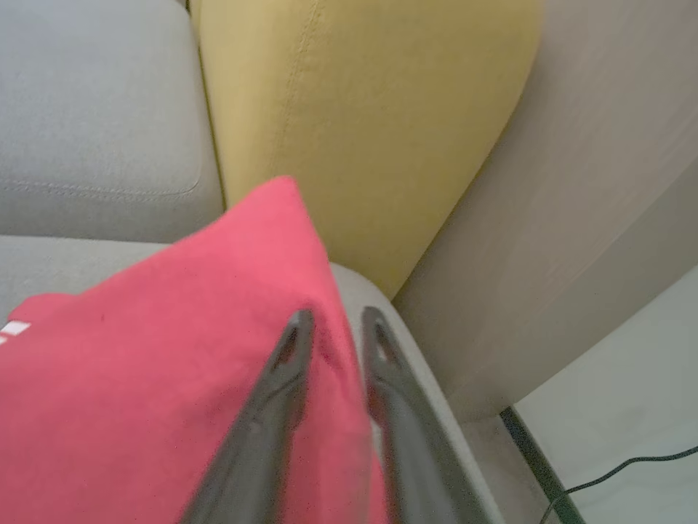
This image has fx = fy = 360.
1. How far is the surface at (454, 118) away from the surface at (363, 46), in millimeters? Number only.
134
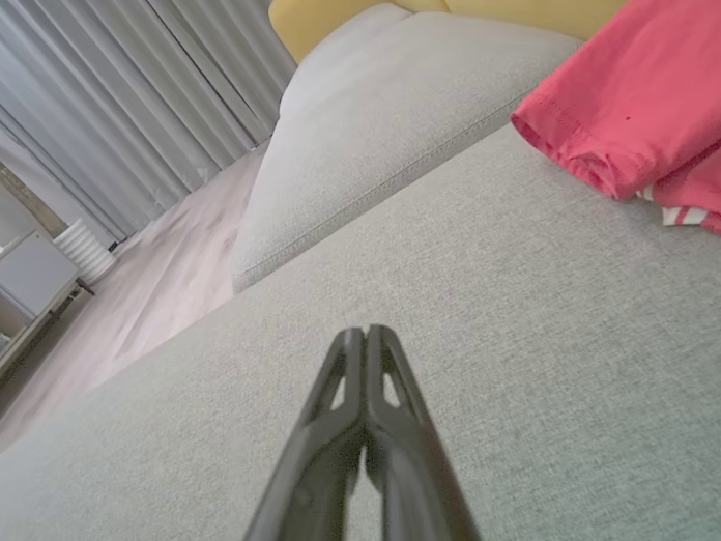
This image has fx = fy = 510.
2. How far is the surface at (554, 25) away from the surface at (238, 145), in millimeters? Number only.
3247
